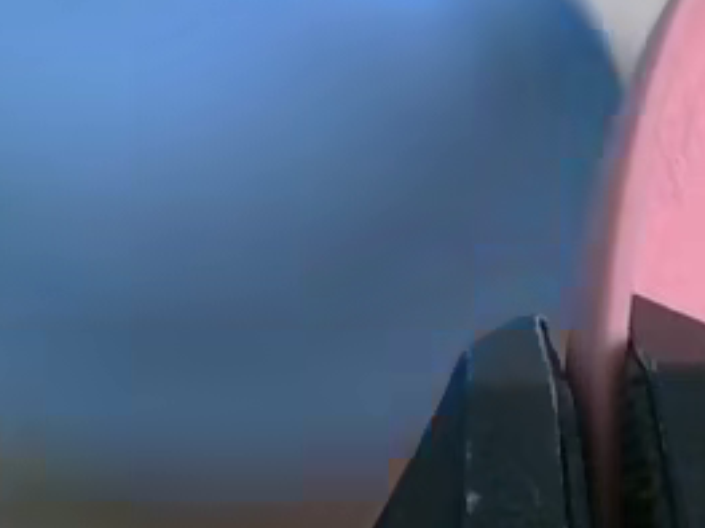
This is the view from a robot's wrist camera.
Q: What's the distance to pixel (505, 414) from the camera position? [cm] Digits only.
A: 7.4
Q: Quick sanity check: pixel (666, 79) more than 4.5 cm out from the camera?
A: Yes.
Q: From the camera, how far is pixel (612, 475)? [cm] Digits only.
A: 7.6
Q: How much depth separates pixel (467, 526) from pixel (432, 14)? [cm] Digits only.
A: 20.4
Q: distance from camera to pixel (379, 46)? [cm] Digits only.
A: 26.0
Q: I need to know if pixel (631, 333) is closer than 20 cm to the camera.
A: Yes.
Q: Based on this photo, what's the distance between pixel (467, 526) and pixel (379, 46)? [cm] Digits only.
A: 20.6
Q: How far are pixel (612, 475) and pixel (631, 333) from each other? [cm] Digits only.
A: 1.1
